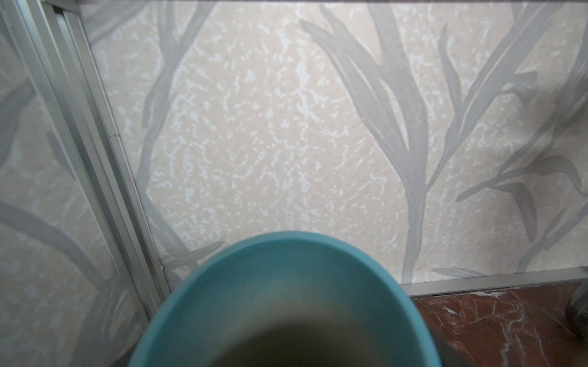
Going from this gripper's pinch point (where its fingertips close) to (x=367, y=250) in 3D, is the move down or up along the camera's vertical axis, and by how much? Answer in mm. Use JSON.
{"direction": "down", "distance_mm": 48}

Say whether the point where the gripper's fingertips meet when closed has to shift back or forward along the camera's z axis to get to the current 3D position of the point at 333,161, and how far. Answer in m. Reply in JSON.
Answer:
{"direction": "forward", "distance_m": 0.174}

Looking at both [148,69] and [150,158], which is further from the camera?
[150,158]

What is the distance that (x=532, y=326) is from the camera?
26.2cm

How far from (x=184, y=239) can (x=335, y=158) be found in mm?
232

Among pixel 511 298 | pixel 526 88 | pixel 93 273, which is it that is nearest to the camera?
pixel 93 273

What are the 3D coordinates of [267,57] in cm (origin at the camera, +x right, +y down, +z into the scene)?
(-2.7, -12.5, 22.0)

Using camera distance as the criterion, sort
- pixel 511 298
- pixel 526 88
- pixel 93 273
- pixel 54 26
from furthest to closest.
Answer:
pixel 511 298
pixel 526 88
pixel 93 273
pixel 54 26

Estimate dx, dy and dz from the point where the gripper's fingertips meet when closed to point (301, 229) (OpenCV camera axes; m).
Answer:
(0.014, 0.013, 0.206)

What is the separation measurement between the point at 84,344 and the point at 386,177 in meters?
0.387

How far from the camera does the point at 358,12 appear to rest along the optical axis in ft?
0.700

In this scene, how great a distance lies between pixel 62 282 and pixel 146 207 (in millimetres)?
97

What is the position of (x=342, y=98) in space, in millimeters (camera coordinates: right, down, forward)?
(58, -93, 242)

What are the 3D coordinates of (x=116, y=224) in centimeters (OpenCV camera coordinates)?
(-20.4, 4.6, 23.8)

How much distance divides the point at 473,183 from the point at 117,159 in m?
0.463

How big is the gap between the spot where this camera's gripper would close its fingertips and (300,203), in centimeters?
19.3

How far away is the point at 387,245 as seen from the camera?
1.058ft

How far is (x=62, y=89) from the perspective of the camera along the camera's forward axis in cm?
18.9

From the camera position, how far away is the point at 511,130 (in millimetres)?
274

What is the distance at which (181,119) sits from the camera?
23.3 centimetres

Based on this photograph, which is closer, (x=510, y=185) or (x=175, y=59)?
(x=175, y=59)

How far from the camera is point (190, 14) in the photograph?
0.659 feet

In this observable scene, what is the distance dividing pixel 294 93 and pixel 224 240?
0.208m

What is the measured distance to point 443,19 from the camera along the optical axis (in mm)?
222

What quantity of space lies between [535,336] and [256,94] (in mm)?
433

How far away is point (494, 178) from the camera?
0.297 meters

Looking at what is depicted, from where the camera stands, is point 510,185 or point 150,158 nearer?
point 150,158
